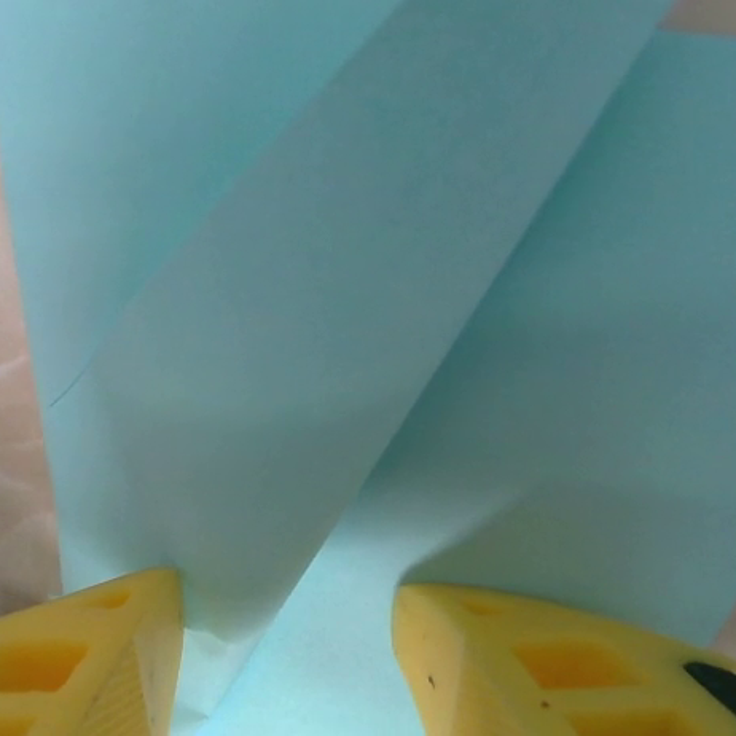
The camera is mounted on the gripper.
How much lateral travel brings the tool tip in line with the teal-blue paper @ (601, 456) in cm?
3.3 cm right.
